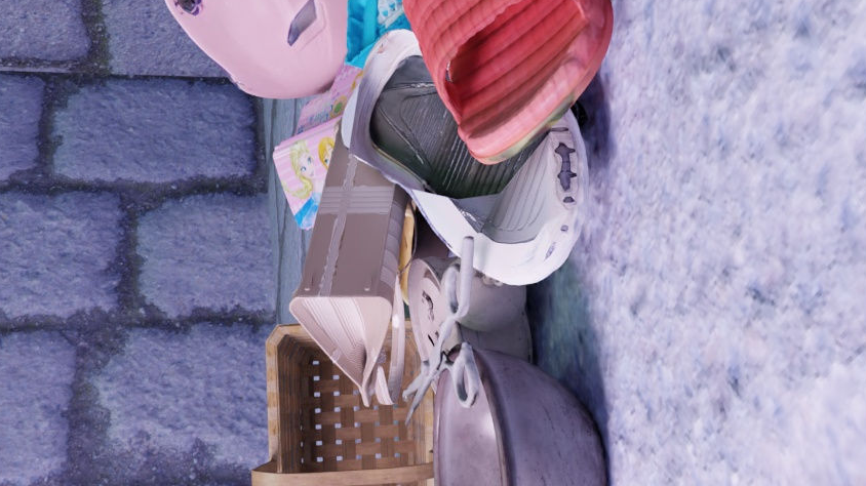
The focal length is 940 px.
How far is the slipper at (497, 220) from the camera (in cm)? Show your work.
Edge pixels: (345, 107), (579, 222)
Real size across the line of sight ≈ 15.5 cm
Apparent size = sqrt((579 - 345)^2 + (222 - 107)^2) = 261 px
Distance from the camera = focal length * real size / apparent size = 940 * 15.5 / 261 = 55.8 cm
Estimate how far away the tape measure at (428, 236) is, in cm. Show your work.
Edge pixels: (417, 207), (417, 258)
Real size across the line of sight ≈ 4.1 cm
Apparent size = 258 - 207 = 51 px
Distance from the camera = focal length * real size / apparent size = 940 * 4.1 / 51 = 75.6 cm
